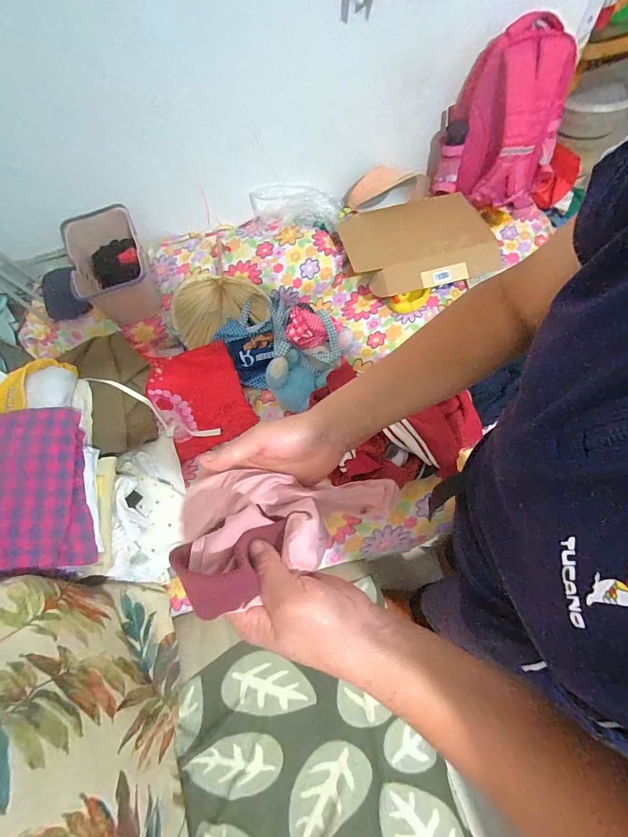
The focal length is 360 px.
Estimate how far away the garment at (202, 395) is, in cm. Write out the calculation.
Edge pixels: (153, 358), (200, 455)
Actual size ≈ 30.8 cm
Size in the image = √((200 - 153)² + (455 - 358)²) = 108 px
Distance = focal length · actual size / size in the image = 360 · 30.8 / 108 = 102.7 cm
